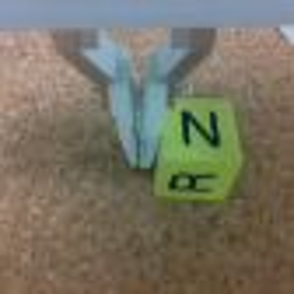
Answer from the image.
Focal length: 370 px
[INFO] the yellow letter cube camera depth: 166mm
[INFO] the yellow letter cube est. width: 37mm
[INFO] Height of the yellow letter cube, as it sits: 33mm
